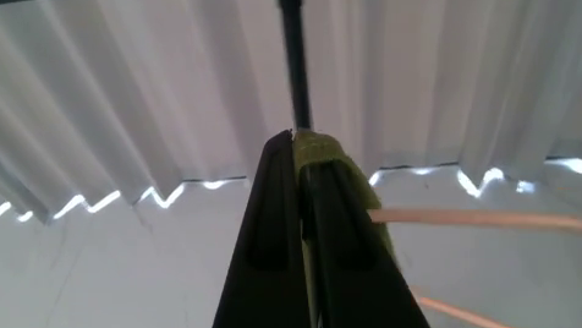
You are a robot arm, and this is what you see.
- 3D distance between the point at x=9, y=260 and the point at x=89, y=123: 0.72 metres
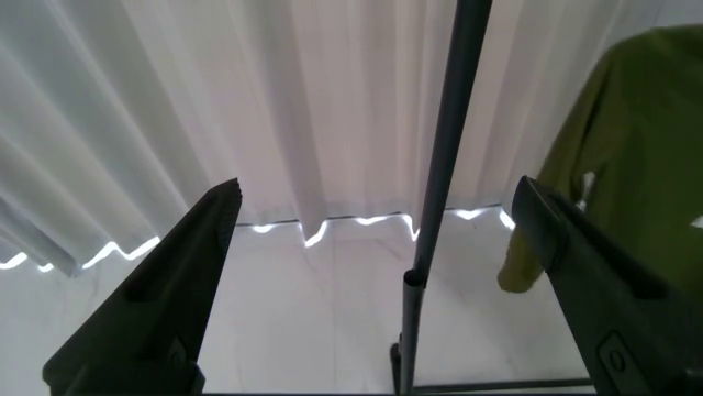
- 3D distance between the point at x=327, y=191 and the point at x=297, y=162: 0.24 metres
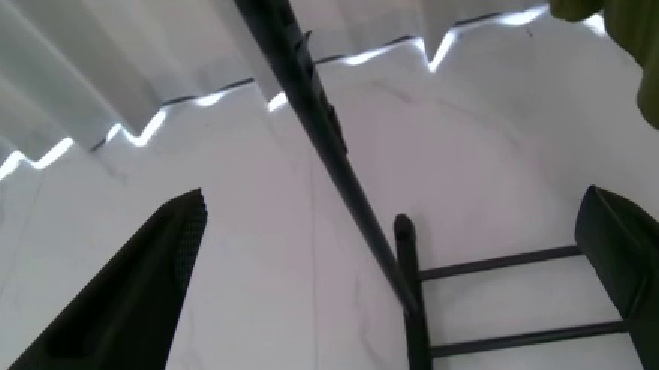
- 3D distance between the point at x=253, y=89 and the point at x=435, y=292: 0.77 metres
